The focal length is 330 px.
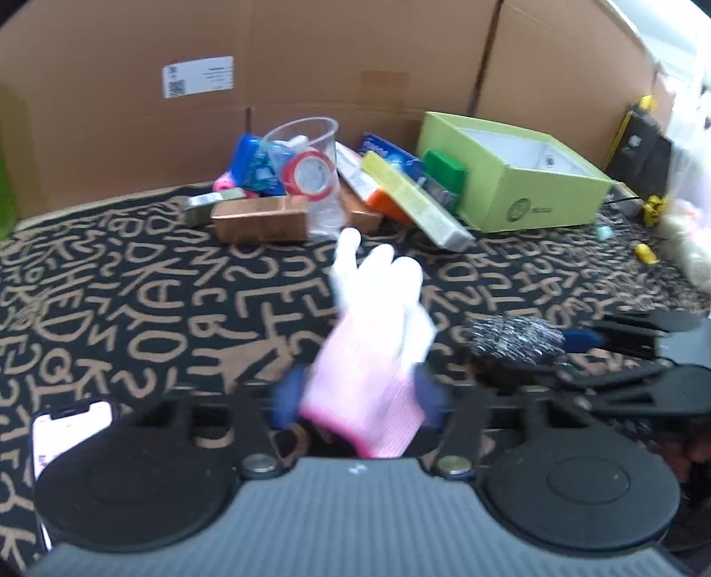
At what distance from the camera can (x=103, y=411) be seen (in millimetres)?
141

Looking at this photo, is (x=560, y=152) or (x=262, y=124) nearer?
(x=262, y=124)

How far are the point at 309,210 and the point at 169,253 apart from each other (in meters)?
0.136

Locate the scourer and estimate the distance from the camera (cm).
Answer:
(511, 342), 19.8 cm

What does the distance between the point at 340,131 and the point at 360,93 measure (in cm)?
6.0

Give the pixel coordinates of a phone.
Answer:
(71, 435)

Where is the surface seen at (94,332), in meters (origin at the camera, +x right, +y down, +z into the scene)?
(-0.193, 0.033, 0.185)

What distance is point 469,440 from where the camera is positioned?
2.72 inches

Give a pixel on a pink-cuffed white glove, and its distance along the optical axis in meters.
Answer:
(373, 337), 0.146 meters

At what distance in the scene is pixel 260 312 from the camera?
0.229 metres

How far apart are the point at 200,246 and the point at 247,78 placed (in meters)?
0.209

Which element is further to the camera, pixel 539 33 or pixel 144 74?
pixel 539 33

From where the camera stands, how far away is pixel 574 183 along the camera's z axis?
356 mm

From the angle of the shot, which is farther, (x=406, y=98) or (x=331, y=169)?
(x=406, y=98)

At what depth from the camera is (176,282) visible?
0.236 m

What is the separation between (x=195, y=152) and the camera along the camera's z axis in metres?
0.348

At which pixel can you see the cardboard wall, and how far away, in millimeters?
(356,58), 345 millimeters

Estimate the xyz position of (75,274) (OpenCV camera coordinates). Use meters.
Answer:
(-0.257, -0.012, 0.221)

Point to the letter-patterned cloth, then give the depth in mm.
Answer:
(133,302), 213 mm

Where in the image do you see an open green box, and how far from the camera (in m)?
[525, 178], 0.310 m

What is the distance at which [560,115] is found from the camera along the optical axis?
512mm

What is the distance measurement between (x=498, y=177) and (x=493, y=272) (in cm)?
10.2

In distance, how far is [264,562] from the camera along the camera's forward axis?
0.035 m
